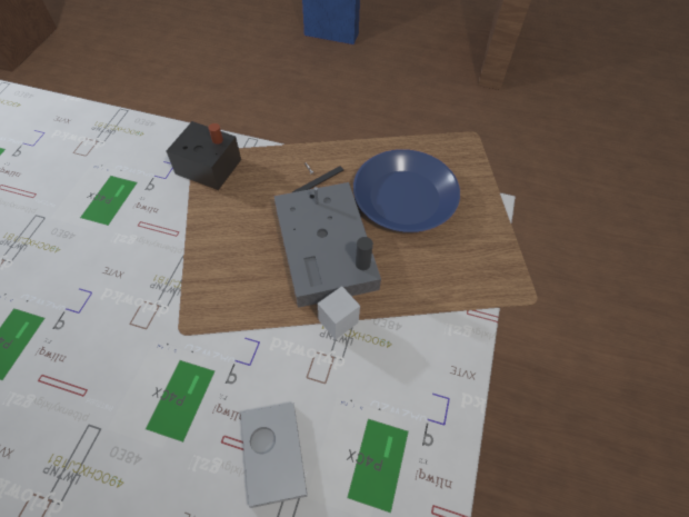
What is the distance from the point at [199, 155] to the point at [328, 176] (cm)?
25.0 cm
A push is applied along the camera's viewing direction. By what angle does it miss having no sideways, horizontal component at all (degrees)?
32 degrees
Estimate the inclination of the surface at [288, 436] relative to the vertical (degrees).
90 degrees
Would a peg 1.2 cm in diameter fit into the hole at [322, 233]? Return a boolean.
True
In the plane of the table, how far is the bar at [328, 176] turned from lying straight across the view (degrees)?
36 degrees
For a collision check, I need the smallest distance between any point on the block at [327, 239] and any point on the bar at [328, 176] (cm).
2.0 cm
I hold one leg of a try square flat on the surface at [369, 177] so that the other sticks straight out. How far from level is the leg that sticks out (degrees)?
52 degrees
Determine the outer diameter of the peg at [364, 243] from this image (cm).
2.6 cm
